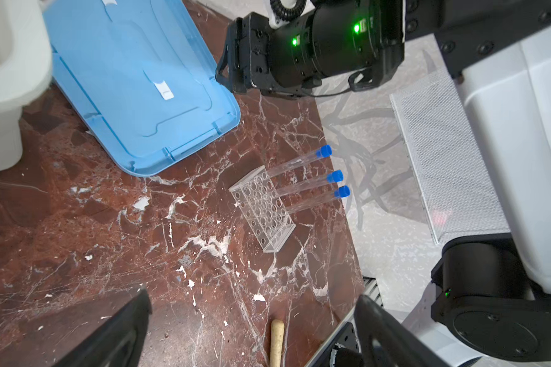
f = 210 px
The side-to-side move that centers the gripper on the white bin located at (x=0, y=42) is 11.4cm left.
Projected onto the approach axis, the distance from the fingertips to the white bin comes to 5.5cm.
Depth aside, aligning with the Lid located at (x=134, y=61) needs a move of 16.7cm left and 10.3cm up.
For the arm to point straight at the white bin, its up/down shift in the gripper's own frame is 10.0cm up.
